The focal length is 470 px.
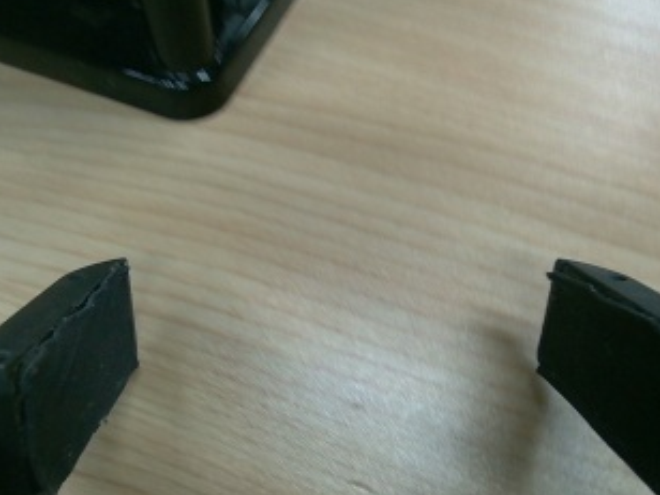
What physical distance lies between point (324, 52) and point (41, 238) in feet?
0.329

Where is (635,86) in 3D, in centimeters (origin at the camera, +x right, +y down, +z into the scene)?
(9.6, -5.1, 15.3)

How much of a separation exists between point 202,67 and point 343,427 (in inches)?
3.79

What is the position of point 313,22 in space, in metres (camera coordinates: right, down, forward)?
(-0.006, -0.076, 0.156)

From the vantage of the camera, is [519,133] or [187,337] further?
[519,133]

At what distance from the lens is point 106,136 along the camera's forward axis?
0.127 metres

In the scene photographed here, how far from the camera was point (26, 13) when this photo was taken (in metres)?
0.129

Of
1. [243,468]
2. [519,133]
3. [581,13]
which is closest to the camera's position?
[243,468]

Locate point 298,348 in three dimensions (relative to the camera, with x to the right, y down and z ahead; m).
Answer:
(-0.007, 0.022, 0.103)

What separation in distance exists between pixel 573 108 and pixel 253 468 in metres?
0.135

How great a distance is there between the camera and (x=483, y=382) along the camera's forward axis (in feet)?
0.338

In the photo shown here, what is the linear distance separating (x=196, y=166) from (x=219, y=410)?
65 millimetres

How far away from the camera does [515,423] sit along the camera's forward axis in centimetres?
9.9

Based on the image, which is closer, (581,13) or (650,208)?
(650,208)

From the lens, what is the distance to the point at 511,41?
159mm

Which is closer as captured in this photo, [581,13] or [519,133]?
[519,133]

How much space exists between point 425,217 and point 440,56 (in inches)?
2.46

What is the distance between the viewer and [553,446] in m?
0.098

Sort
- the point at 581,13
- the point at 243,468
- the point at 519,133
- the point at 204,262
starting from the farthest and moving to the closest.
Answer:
1. the point at 581,13
2. the point at 519,133
3. the point at 204,262
4. the point at 243,468

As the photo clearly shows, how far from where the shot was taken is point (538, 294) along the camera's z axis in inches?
4.50

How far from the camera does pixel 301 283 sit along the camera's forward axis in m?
0.110

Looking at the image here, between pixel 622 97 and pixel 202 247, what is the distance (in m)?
0.135

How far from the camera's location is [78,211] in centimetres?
11.5
